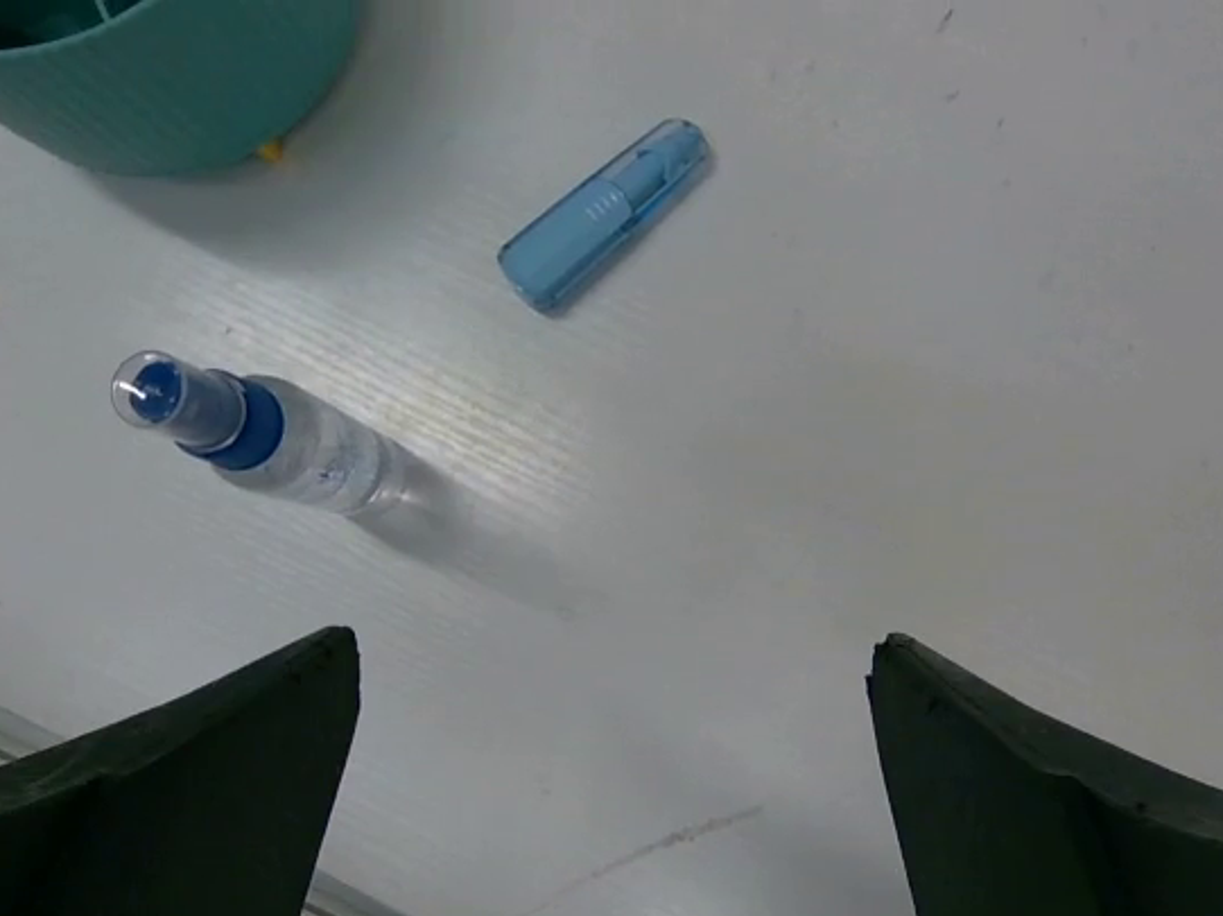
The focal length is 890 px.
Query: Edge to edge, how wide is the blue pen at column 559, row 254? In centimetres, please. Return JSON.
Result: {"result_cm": 2.5}
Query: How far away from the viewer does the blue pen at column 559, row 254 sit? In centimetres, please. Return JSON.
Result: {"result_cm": 30.4}
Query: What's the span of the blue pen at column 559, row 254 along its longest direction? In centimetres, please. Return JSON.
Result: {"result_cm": 8.4}
